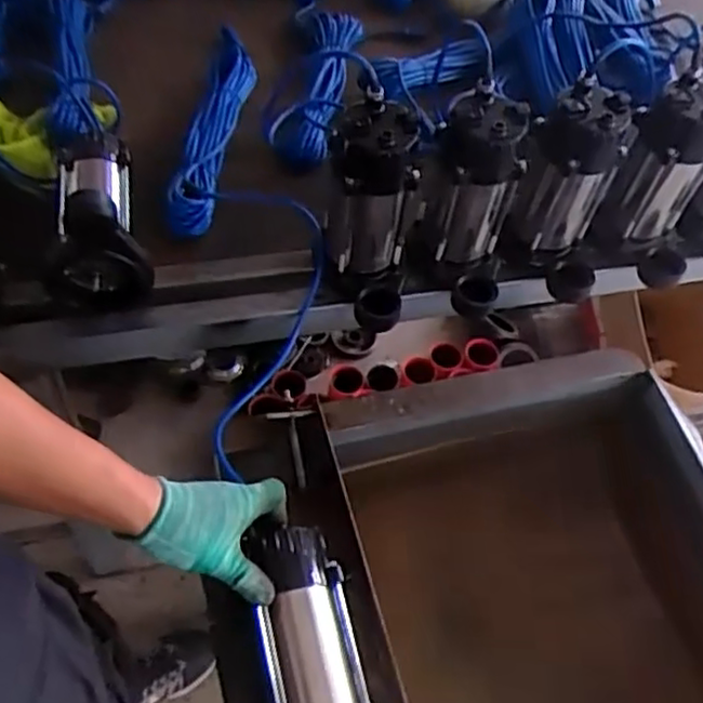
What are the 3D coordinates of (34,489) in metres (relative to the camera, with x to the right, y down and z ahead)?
(-0.235, 0.102, 0.543)

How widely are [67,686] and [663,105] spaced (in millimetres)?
838

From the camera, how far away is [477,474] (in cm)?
98.0

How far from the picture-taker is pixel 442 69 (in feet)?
3.733

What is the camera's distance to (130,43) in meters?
1.075

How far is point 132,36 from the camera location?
3.562ft

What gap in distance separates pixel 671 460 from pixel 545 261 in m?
0.294

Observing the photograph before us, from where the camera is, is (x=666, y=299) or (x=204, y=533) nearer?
(x=204, y=533)

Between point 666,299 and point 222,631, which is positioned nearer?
point 222,631

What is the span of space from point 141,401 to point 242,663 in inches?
42.43

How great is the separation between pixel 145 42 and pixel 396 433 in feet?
2.254

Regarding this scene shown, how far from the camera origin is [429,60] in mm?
1141

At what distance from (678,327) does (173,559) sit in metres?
1.557

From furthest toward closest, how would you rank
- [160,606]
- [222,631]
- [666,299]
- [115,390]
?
[666,299] > [115,390] > [160,606] > [222,631]

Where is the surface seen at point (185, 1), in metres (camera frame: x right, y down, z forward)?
(-0.262, -0.553, 1.157)

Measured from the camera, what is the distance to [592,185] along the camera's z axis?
890mm

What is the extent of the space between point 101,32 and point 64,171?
344 mm

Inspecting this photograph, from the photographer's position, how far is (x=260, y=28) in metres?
1.096

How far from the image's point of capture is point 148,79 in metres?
1.030

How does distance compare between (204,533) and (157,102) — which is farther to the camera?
(157,102)

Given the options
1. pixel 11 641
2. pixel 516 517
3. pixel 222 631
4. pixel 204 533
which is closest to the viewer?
pixel 11 641

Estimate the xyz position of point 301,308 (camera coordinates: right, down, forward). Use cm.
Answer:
(-6.1, -5.2, 89.1)

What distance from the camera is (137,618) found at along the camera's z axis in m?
1.397
